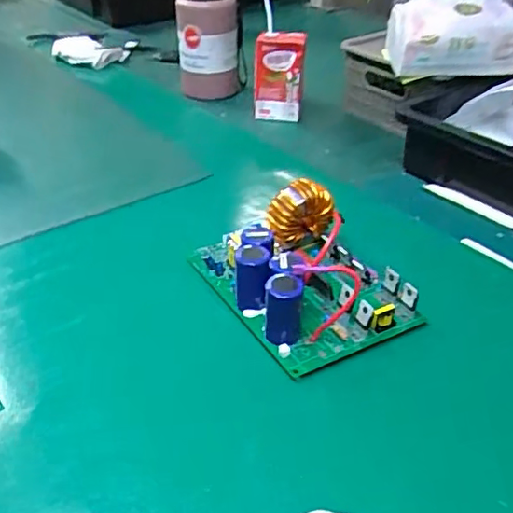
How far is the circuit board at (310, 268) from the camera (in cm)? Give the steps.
Edge pixels: (291, 180), (422, 327)
True size: about 17.3 cm
Size in the image = sqrt((422 - 291)^2 + (327 - 180)^2) = 197 px
Focal length: about 580 px
Depth = focal length * true size / size in the image = 580 * 17.3 / 197 = 50.9 cm
